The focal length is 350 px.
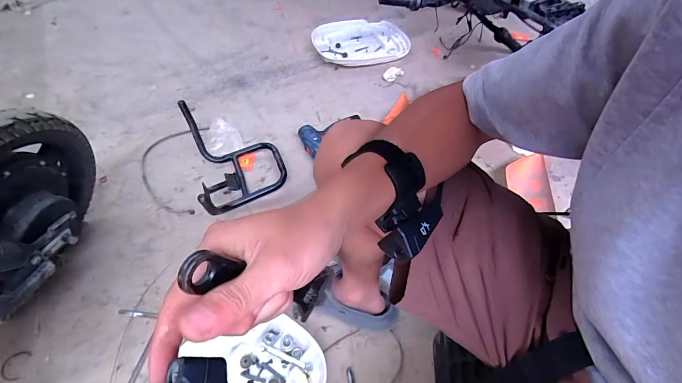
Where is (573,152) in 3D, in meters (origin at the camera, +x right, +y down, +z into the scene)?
(0.204, -0.034, 0.301)

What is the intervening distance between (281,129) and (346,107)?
24.4 centimetres

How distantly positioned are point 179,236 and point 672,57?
864mm

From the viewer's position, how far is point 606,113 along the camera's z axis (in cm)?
22.9

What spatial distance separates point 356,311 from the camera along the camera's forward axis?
26.69 inches

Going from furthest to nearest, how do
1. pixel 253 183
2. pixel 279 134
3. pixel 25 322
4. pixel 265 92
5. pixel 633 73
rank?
pixel 265 92 → pixel 279 134 → pixel 253 183 → pixel 25 322 → pixel 633 73

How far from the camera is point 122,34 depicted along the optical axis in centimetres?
128.5

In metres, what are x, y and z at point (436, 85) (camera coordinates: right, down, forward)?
(0.351, -0.388, 1.278)

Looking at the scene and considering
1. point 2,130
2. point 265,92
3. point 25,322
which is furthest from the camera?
point 265,92

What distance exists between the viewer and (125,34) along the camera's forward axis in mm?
1291

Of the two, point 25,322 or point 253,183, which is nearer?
point 25,322

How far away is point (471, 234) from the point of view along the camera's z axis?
0.37 m

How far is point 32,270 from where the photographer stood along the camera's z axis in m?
0.56

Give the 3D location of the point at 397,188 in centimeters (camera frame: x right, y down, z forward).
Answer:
(4.7, -0.2, 28.6)

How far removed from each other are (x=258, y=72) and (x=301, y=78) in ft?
0.48

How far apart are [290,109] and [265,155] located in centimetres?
23.0

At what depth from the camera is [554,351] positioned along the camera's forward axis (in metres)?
0.33

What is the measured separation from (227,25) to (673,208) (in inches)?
58.09

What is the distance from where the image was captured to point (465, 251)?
1.193 feet

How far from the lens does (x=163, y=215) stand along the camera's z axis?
2.812 feet

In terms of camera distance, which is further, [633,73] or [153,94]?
[153,94]

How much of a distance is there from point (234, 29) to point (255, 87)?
35.4cm

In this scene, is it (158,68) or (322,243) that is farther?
(158,68)
